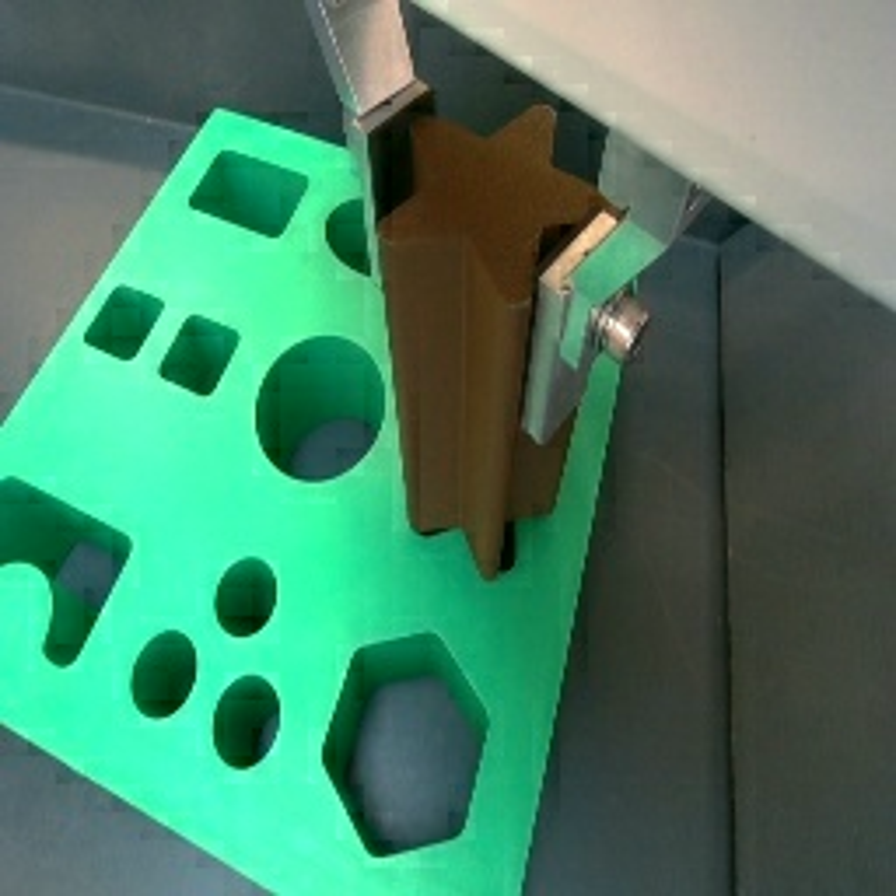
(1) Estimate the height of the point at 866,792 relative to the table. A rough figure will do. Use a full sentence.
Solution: The point at 866,792 is 39 millimetres above the table.
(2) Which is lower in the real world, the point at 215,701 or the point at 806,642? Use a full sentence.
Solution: The one that's lower is the point at 806,642.
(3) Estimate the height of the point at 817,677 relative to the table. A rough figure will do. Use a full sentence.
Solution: Relative to the table, the height of the point at 817,677 is 30 millimetres.
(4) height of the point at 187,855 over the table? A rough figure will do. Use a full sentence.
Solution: Measured up from the table, the point at 187,855 is at 0 millimetres.
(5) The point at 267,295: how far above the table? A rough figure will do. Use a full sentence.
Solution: Relative to the table, the height of the point at 267,295 is 52 millimetres.
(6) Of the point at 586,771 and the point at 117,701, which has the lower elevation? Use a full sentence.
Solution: The one that's lower is the point at 586,771.
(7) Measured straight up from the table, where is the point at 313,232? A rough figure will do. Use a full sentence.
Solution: Relative to the table, the height of the point at 313,232 is 52 millimetres.
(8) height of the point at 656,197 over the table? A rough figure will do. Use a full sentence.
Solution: Measured up from the table, the point at 656,197 is at 173 millimetres.
